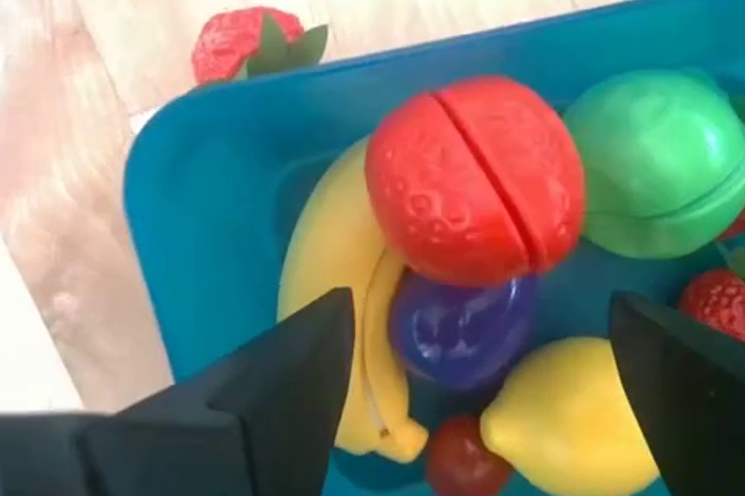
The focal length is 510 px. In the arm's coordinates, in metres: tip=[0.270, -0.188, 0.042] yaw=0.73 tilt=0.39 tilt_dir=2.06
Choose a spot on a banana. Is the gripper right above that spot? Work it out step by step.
Banana: pixel (332, 265)
Where the gripper would land: (463, 312)
Gap right in the picture ≈ -0.033 m
Gap up in the picture ≈ 0.012 m
Picture right, in the arm's axes = (cos(yaw), sin(yaw)) = (cos(0.73), sin(0.73)) = (0.745, 0.667)
Picture up, in the arm's axes = (-sin(yaw), cos(yaw)) = (-0.667, 0.745)
Move = gap right × picture right + gap up × picture up = -0.033 × (0.745, 0.667) + 0.012 × (-0.667, 0.745) = (-0.033, -0.013) m
Goal = tip + move = (0.270, -0.188) + (-0.033, -0.013) = (0.237, -0.201) m
Length of the move = √((-0.033)² + (-0.013)²) = 0.035 m
Lined up (within 0.02 m)? 0.035 ≥ 0.02, so no
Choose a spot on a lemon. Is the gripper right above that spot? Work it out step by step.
Lemon: pixel (570, 413)
Where the gripper would land: (463, 312)
Gap right in the picture ≈ 0.026 m
Gap up in the picture ≈ -0.025 m
Picture right, in the arm's axes = (cos(yaw), sin(yaw)) = (cos(0.73), sin(0.73)) = (0.745, 0.667)
Picture up, in the arm's axes = (-sin(yaw), cos(yaw)) = (-0.667, 0.745)
Move = gap right × picture right + gap up × picture up = 0.026 × (0.745, 0.667) + (-0.025) × (-0.667, 0.745) = (0.036, -0.001) m
Goal = tip + move = (0.270, -0.188) + (0.036, -0.001) = (0.306, -0.189) m
Length of the move = √(0.036² + (-0.001)²) = 0.036 m
Lined up (within 0.02 m)? 0.036 ≥ 0.02, so no
